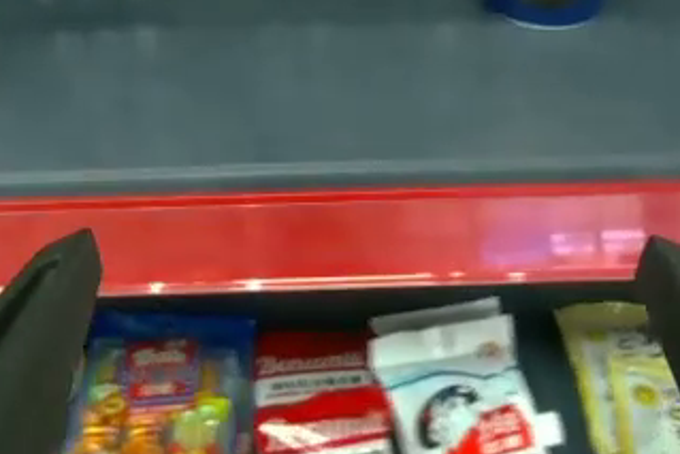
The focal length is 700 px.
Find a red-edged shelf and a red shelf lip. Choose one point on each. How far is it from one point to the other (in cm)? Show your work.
Red-edged shelf: at (280, 235), depth: about 28.1 cm
Red shelf lip: at (536, 235), depth: about 28.1 cm
Difference across the image: about 10.3 cm
Depth difference = 28.1 - 28.1 = 0.0 cm
Distance = sqrt(difference across the image^2 + depth difference^2) = sqrt(10.3^2 + 0.0^2) = 10.3 cm
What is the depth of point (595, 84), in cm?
32.9
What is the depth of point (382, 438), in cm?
61.6
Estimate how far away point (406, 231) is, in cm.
28.1
